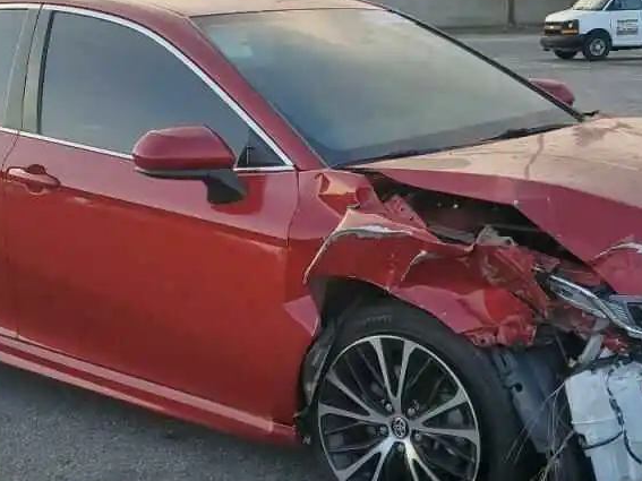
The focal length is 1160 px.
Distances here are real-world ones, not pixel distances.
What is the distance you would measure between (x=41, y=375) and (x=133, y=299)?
0.69 metres

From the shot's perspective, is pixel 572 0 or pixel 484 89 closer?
pixel 484 89

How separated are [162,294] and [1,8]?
159 cm

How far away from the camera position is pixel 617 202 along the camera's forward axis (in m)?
3.18

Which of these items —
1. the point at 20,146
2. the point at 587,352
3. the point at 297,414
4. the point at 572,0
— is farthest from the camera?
the point at 572,0

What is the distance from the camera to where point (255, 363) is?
12.1ft

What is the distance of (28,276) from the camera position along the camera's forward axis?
4303 mm

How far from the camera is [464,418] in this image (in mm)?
3244

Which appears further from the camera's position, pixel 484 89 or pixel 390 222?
pixel 484 89

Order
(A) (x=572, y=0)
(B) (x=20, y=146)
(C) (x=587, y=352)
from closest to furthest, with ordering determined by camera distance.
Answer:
(C) (x=587, y=352)
(B) (x=20, y=146)
(A) (x=572, y=0)

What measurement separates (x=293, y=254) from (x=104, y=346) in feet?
3.12

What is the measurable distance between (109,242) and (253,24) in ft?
3.22

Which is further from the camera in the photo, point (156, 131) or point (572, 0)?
point (572, 0)

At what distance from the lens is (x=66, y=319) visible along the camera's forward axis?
4215 millimetres

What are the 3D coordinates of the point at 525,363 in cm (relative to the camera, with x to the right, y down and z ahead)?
(57, 34, 318)

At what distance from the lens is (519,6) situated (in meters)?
57.2

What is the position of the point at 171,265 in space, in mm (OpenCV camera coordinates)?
(-490, 83, 3823)

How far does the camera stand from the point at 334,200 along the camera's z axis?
11.6 ft

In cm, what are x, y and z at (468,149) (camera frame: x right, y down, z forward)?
(49, -30, 380)

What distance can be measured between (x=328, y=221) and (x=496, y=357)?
675 millimetres

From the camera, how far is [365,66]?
168 inches

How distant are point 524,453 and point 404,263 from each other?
0.63 m

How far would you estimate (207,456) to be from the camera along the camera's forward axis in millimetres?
4119
